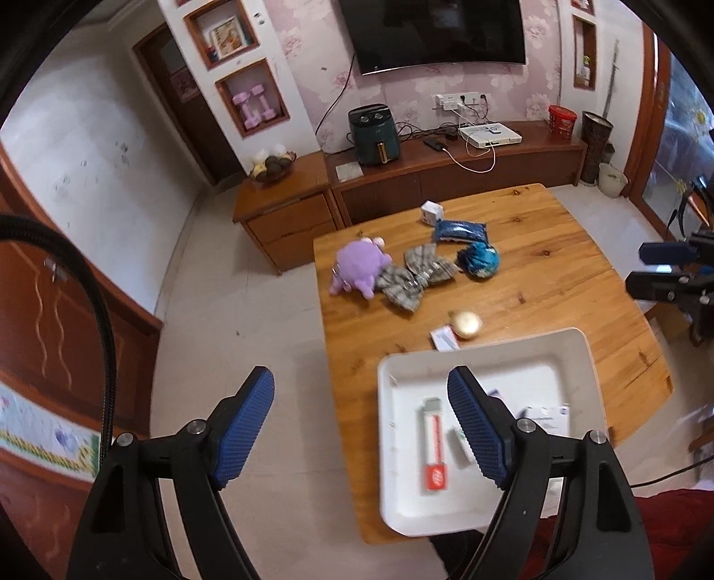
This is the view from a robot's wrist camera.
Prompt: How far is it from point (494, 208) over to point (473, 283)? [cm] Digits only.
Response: 22.9

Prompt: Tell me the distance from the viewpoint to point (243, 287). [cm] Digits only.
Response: 151.5

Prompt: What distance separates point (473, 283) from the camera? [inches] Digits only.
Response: 17.9

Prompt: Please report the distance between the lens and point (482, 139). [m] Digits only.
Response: 1.145

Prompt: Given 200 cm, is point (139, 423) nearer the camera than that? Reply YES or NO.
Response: YES

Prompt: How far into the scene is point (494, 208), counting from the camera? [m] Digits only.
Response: 0.546

